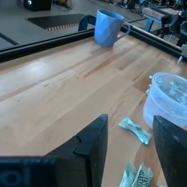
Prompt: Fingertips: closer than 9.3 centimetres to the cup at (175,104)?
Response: No.

